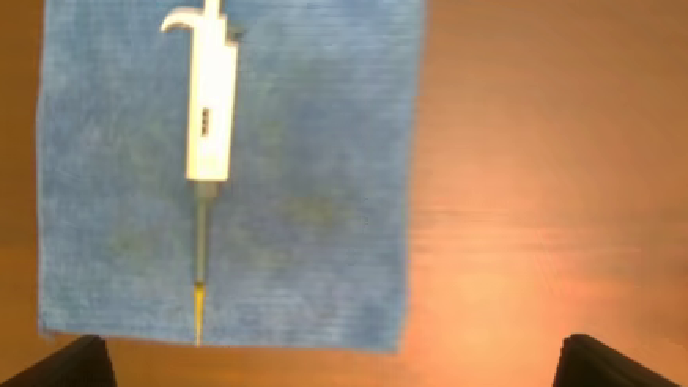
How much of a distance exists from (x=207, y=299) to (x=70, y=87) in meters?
0.198

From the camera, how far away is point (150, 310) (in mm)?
401

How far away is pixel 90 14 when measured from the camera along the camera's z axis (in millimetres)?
382

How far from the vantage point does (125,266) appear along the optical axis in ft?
1.306

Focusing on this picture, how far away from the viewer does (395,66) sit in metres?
0.391

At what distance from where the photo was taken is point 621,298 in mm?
412

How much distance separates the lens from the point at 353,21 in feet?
1.270

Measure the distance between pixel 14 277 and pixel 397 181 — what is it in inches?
12.39

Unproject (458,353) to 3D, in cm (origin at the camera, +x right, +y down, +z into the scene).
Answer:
(9.1, 12.7, 41.2)

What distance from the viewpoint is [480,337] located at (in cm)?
41.1

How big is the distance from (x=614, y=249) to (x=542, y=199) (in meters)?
0.070

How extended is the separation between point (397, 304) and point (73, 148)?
0.929ft

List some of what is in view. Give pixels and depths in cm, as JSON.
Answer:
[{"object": "pipette", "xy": [208, 117], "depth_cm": 37.0}, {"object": "blue cloth", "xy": [318, 131], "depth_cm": 39.4}]

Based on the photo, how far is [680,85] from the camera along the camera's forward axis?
0.400 m

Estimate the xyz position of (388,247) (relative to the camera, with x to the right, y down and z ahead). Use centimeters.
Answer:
(3.4, 4.2, 40.2)
